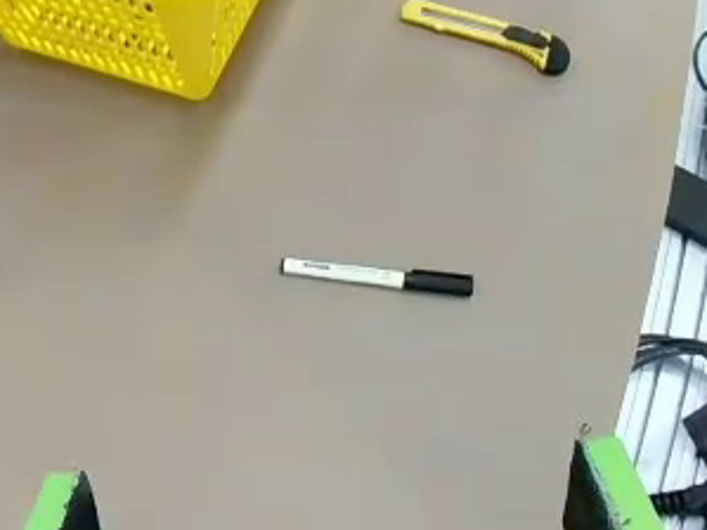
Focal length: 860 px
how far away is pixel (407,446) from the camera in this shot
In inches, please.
From the viewpoint of this photo, pixel (407,446) is 22.2 in away.
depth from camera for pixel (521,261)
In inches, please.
In this image, the depth of pixel (521,261) is roughly 24.3 in.
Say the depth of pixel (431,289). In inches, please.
The estimated depth of pixel (431,289) from the camera is 23.6 in.
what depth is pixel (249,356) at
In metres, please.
The depth of pixel (249,356) is 0.580 m.
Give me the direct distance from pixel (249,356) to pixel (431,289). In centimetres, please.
The direct distance between pixel (249,356) and pixel (431,289) works out to 13.4 cm.
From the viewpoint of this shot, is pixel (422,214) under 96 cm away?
Yes.
